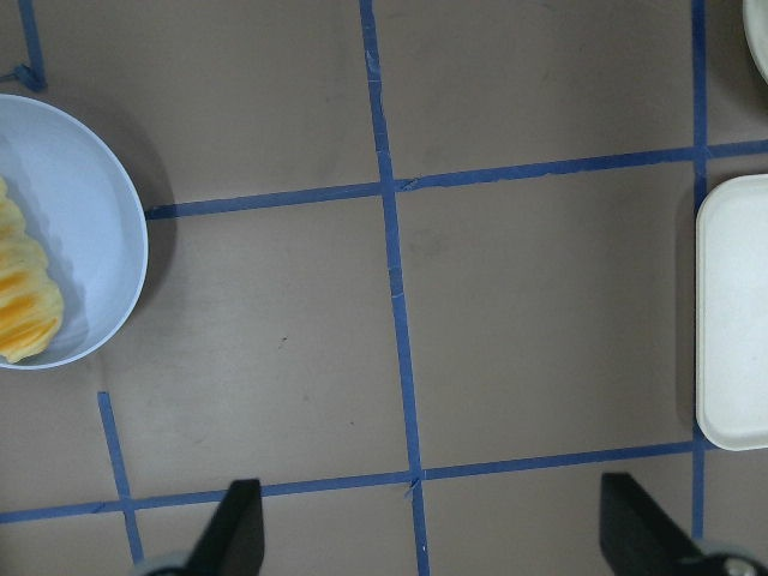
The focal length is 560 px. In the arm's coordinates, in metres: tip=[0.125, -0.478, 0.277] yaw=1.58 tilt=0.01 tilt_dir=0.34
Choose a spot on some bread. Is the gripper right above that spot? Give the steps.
Bread: at (30, 297)
Spot straight below the gripper: (400, 316)
Offset right in the picture: about -0.268 m
Offset up in the picture: about 0.028 m
Picture right, in the arm's axes = (cos(yaw), sin(yaw)) = (cos(1.58), sin(1.58)) = (-0.009, 1.000)
Picture up, in the arm's axes = (-sin(yaw), cos(yaw)) = (-1.000, -0.009)
Move = offset right * picture right + offset up * picture up = -0.268 * (-0.009, 1.000) + 0.028 * (-1.000, -0.009) = (-0.026, -0.268) m
New position = tip + move = (0.125, -0.478) + (-0.026, -0.268) = (0.099, -0.746) m
Length of the move = sqrt((-0.026)^2 + (-0.268)^2) = 0.269 m
Lined up (within 0.02 m)? 0.269 >= 0.02, so no
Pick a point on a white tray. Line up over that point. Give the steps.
White tray: at (732, 227)
Spot straight below the gripper: (400, 316)
Offset right in the picture: about 0.257 m
Offset up in the picture: about 0.064 m
Picture right, in the arm's axes = (cos(yaw), sin(yaw)) = (cos(1.58), sin(1.58)) = (-0.009, 1.000)
Picture up, in the arm's axes = (-sin(yaw), cos(yaw)) = (-1.000, -0.009)
Move = offset right * picture right + offset up * picture up = 0.257 * (-0.009, 1.000) + 0.064 * (-1.000, -0.009) = (-0.066, 0.256) m
New position = tip + move = (0.125, -0.478) + (-0.066, 0.256) = (0.059, -0.222) m
Length of the move = sqrt((-0.066)^2 + 0.256^2) = 0.264 m
Lined up before the move (within 0.02 m)? 0.264 >= 0.02, so no
